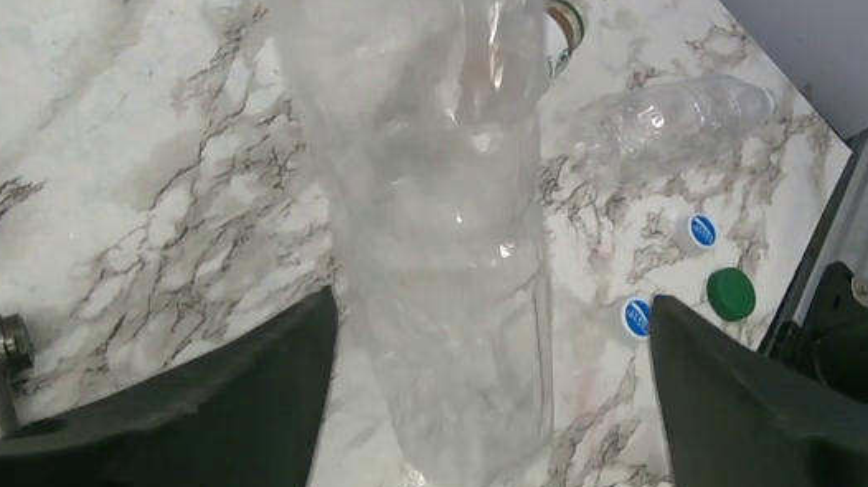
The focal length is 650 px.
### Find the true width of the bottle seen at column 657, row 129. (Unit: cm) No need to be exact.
Looks like 7 centimetres.

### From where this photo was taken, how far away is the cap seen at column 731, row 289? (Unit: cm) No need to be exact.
About 49 centimetres from the camera.

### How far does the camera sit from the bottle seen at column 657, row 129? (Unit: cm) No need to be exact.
That's 51 centimetres.

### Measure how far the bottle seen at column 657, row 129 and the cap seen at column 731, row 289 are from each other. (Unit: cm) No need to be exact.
The distance is about 14 centimetres.

